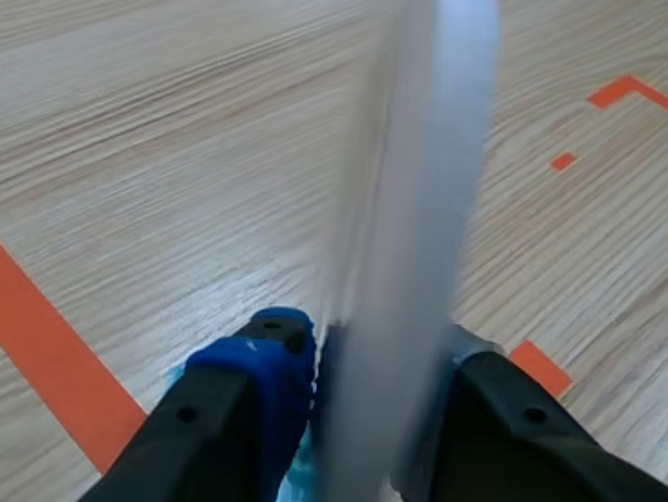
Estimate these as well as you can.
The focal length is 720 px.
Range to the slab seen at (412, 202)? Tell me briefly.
The slab seen at (412, 202) sits 9.4 cm from the camera.
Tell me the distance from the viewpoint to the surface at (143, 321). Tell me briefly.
Measured from the camera, the surface at (143, 321) is 21.5 cm away.
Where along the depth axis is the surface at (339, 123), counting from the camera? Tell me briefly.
From the lens, the surface at (339, 123) is about 30.6 cm away.
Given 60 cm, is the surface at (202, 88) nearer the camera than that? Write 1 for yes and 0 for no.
1
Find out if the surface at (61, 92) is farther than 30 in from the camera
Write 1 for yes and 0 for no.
0
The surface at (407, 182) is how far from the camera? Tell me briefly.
The distance between the lens and the surface at (407, 182) is 9.2 cm.
